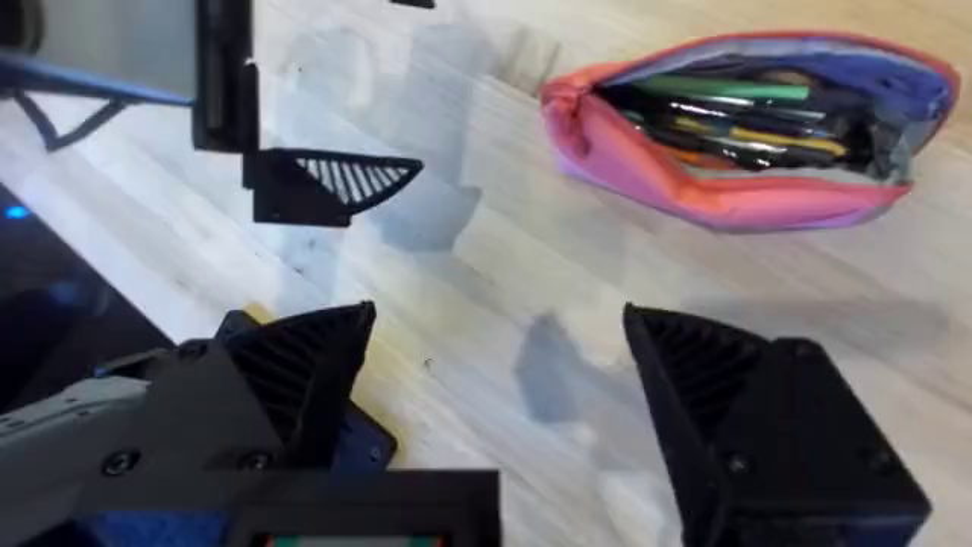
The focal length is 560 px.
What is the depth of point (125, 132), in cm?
56.9
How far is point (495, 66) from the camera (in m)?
0.44
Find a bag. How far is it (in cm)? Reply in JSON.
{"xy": [778, 198], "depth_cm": 30.5}
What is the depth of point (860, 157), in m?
0.32
